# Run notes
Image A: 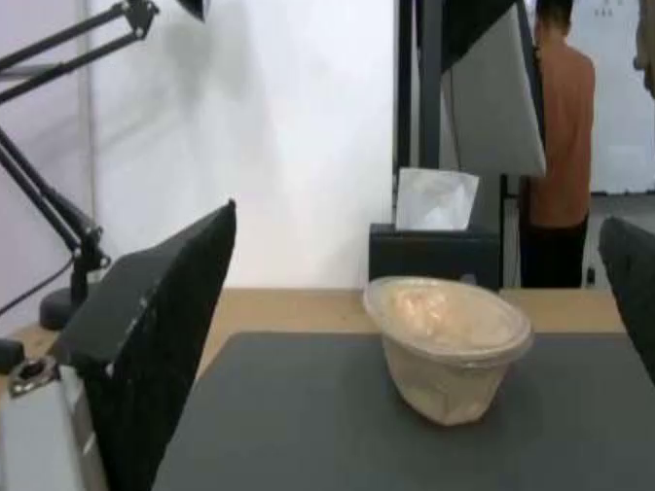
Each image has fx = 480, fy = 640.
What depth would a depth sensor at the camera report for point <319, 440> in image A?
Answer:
40.1 centimetres or so.
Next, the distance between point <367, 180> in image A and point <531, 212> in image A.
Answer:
I get 182.4 centimetres.
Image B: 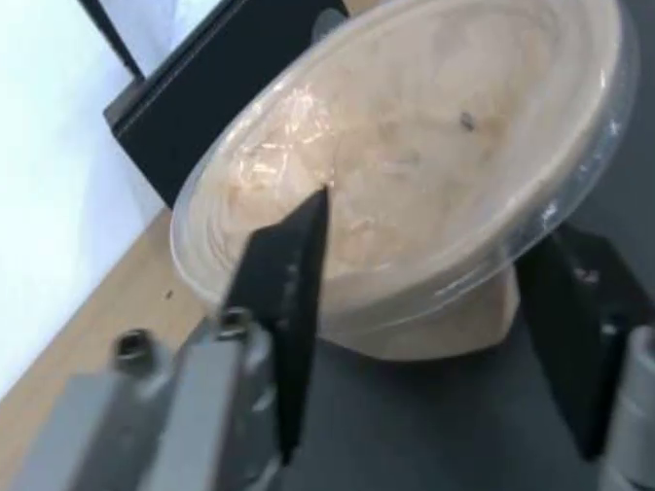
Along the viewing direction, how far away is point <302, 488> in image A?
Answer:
It's 34.3 centimetres away.
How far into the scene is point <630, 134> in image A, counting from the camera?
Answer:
The depth is 260.7 centimetres.
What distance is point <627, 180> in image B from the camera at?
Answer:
About 17.1 centimetres from the camera.
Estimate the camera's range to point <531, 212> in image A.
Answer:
Maybe 239.6 centimetres.
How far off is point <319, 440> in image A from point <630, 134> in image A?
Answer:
Somewhere around 291.3 centimetres.
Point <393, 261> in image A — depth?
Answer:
Roughly 71.8 centimetres.
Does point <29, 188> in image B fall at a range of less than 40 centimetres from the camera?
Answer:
no
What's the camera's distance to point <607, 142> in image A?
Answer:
262.4 centimetres.
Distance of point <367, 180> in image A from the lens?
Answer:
Estimated at 87.4 centimetres.
